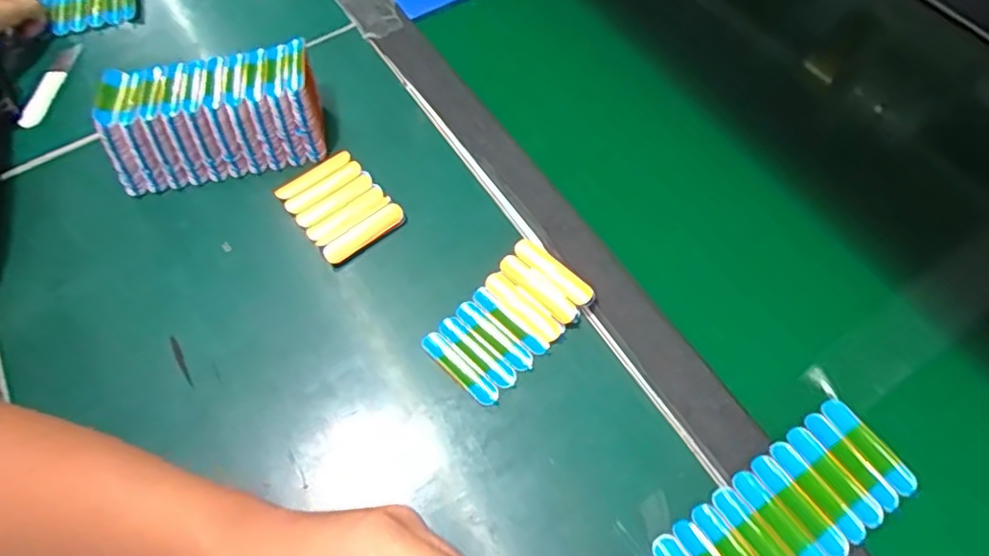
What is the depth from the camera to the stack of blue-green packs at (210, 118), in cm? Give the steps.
Edge pixels: (97, 133), (318, 92)
Real span across the line of sight ≈ 17.2 cm
Apparent span = √((318 − 97)² + (133 − 92)²) = 225 px
Focal length ≈ 640 px
Depth = focal length × real span ÷ apparent span = 640 × 17.2 ÷ 225 = 48.9 cm
